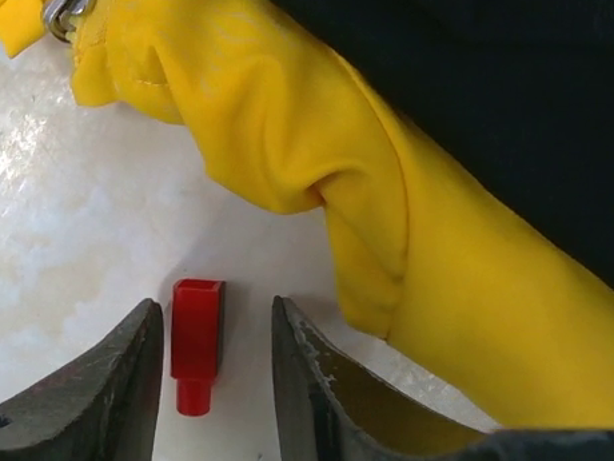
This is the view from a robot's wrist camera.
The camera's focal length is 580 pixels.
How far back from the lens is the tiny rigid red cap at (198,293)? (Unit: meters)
The tiny rigid red cap at (198,293) sits about 0.141 meters away.
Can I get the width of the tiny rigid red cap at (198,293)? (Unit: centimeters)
Around 1.2 centimeters across.
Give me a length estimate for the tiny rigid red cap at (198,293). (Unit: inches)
It comes to about 1.4 inches.
